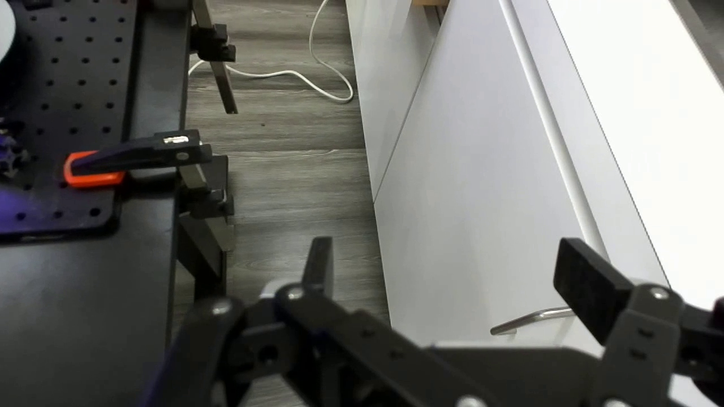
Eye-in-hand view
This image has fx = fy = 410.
> How far from the camera would you say the black table at (84, 294) is, in centimeters? Answer in a sentence.
The black table at (84, 294) appears at a camera distance of 32.5 centimetres.
> What's the depth to pixel (516, 275), in centimeters? Answer in a sentence.
In camera coordinates, pixel (516, 275) has a depth of 43.0 centimetres.
> What's the camera's distance to pixel (245, 126), in centimeters? Answer in a sentence.
Looking through the camera, pixel (245, 126) is about 141.8 centimetres away.
> Does pixel (259, 32) appear deeper in the image than pixel (626, 202)? Write 1 for yes and 0 for no.
1
> In this image, which is closer: pixel (405, 249) or pixel (604, 388)? Answer in a sentence.
Of pixel (405, 249) and pixel (604, 388), the shallower in depth is pixel (604, 388).
> Please estimate how far the black table at (84, 294) lies from pixel (516, 275). Answer in centimeters. Answer in a sentence.
A straight line from the black table at (84, 294) to pixel (516, 275) would be 39.1 centimetres long.
> Is pixel (487, 215) less than 20 centimetres from the camera? Write 1 for yes and 0 for no.
0
